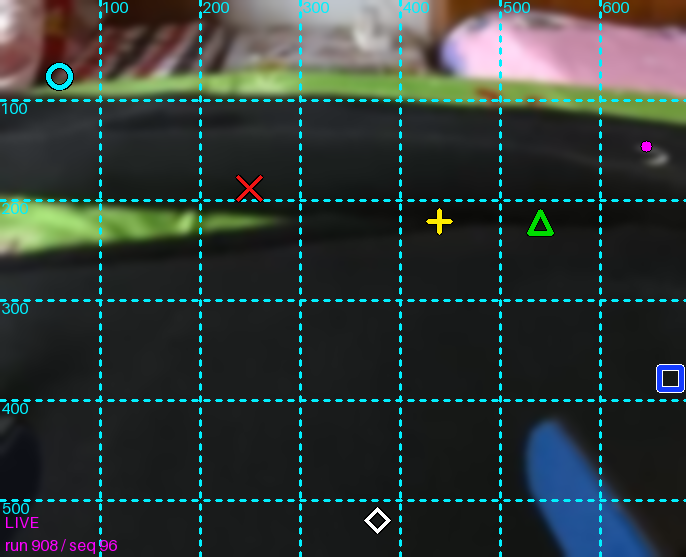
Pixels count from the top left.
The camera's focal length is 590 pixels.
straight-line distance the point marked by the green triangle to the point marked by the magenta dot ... 7.6 inches
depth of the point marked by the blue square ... 9.0 inches
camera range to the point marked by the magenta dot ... 17.1 inches
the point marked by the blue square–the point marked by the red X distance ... 9.7 inches
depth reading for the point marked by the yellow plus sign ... 12.7 inches
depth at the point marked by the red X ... 13.2 inches
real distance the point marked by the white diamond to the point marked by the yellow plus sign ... 7.2 inches
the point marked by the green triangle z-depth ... 12.7 inches
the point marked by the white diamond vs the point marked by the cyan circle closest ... the point marked by the white diamond
